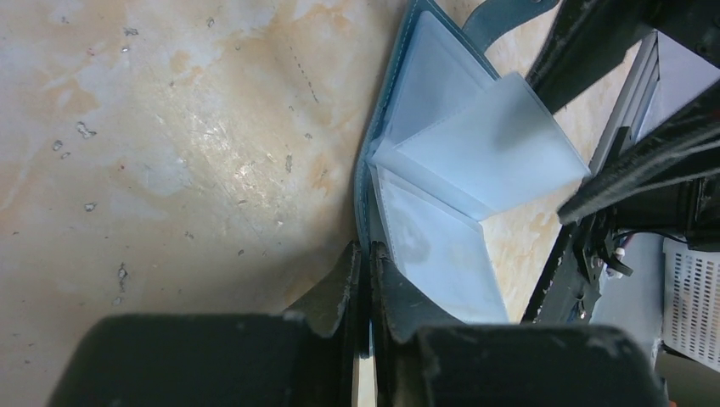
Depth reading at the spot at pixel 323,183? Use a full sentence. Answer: The estimated depth of the spot at pixel 323,183 from the camera is 14.2 centimeters.
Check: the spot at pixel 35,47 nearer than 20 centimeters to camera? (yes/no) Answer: Yes.
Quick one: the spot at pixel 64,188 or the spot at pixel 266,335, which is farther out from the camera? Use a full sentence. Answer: In terms of distance to the camera, between the spot at pixel 266,335 and the spot at pixel 64,188 the larger belongs to the spot at pixel 64,188.
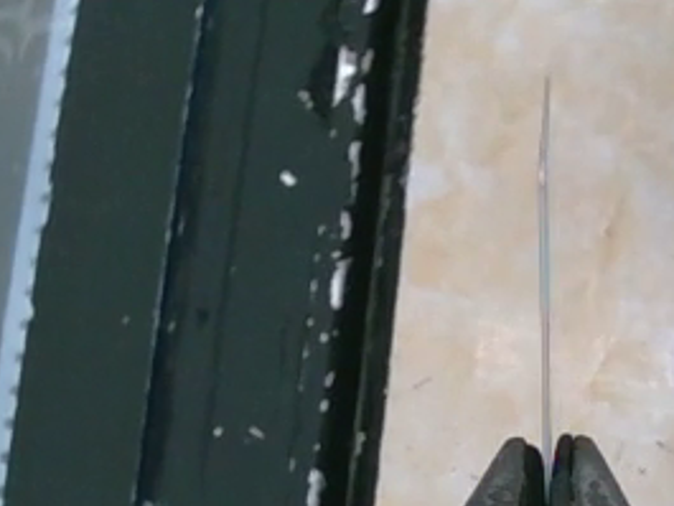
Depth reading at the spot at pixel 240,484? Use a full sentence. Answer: The estimated depth of the spot at pixel 240,484 from the camera is 34.0 centimeters.
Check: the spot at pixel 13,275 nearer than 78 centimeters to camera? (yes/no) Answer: Yes.
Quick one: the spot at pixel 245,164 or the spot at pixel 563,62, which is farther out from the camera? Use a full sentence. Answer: In terms of distance to the camera, between the spot at pixel 563,62 and the spot at pixel 245,164 the larger belongs to the spot at pixel 245,164.
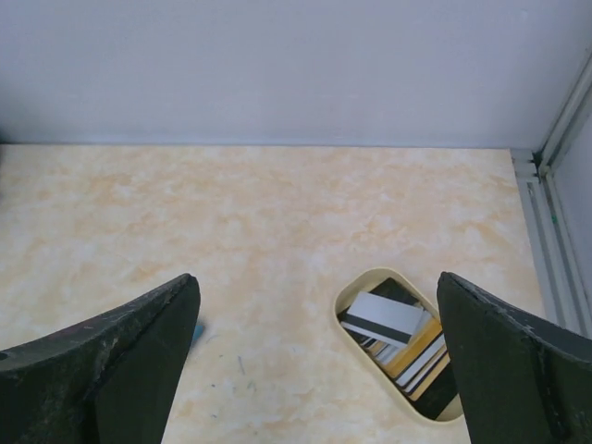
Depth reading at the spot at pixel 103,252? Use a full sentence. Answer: The estimated depth of the spot at pixel 103,252 from the camera is 62.1 centimeters.
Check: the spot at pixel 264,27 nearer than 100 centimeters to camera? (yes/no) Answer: Yes.
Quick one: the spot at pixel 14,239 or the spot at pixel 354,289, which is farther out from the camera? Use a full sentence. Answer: In terms of distance to the camera, between the spot at pixel 354,289 and the spot at pixel 14,239 the larger belongs to the spot at pixel 14,239.
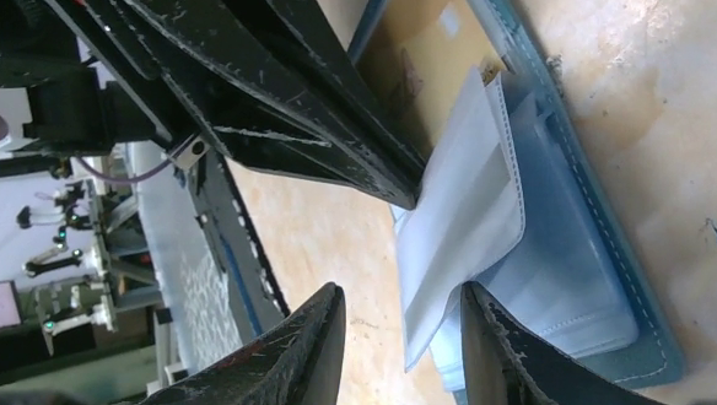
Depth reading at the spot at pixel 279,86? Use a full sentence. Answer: The estimated depth of the spot at pixel 279,86 from the camera is 17.2 centimeters.
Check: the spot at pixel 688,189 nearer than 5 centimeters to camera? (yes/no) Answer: No.
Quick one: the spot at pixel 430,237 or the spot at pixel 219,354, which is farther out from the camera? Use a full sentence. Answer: In terms of distance to the camera, between the spot at pixel 219,354 and the spot at pixel 430,237 the larger belongs to the spot at pixel 219,354.
